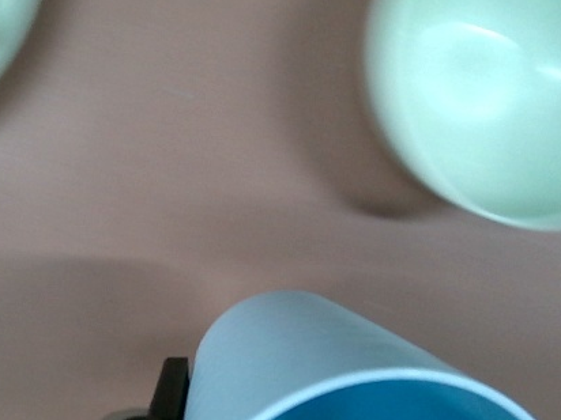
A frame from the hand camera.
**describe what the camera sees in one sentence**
A light blue cup lies at the bottom of the view on a brownish surface, with a pale green bowl-like item at upper right, a bit of another pale green item at the top left corner, and a black piece at the bottom edge.

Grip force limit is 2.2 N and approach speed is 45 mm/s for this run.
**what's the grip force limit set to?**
2.2 N

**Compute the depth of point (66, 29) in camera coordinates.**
I'd say 23.1 centimetres.

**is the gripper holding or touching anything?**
Looks to be at the blue cup, but can't confirm a grip

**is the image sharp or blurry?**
Somewhat blurry, soft focus

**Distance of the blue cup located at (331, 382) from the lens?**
10.8 centimetres.

